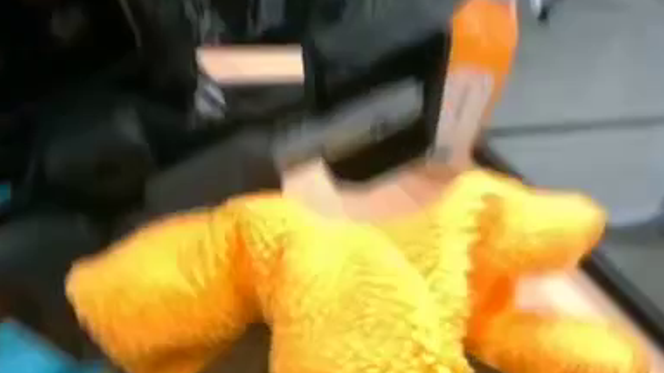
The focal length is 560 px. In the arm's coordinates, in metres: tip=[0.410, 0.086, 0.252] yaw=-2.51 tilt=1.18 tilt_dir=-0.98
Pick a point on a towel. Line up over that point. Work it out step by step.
Towel: pixel (381, 299)
Where the gripper would land: (345, 345)
Gap right in the image ≈ 0.000 m
Gap up in the image ≈ -0.012 m, ignoring height (the point only appears above the landing spot because of the viewpoint)
Image right, in the arm's axes = (cos(yaw), sin(yaw)) = (cos(-2.51), sin(-2.51)) = (-0.807, -0.590)
Image up, in the arm's axes = (-sin(yaw), cos(yaw)) = (0.590, -0.807)
Move = gap right × image right + gap up × image up = 0.000 × (-0.807, -0.590) + (-0.012) × (0.590, -0.807) = (-0.007, 0.010) m
Goal = tip + move = (0.410, 0.086) + (-0.007, 0.010) = (0.403, 0.096) m
Length of the move = √((-0.007)² + 0.010²) = 0.012 m
Lined up before moving (within 0.02 m)? 0.012 < 0.02, so yes
